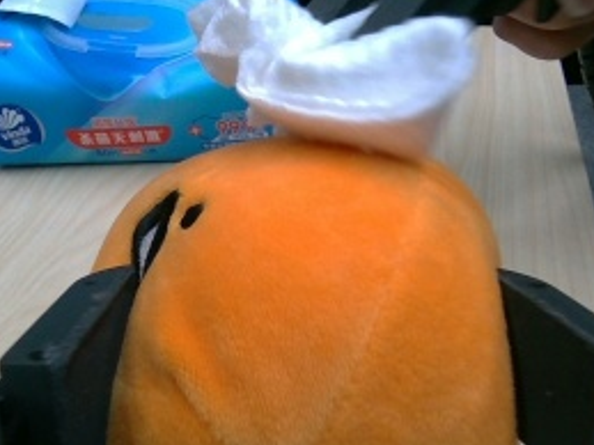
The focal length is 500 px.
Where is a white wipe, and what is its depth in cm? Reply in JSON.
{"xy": [342, 65], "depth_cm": 8.6}
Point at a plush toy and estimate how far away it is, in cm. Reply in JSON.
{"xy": [303, 342], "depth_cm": 6.4}
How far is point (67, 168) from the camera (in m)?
0.303
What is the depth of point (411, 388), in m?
0.063
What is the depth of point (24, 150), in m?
0.290
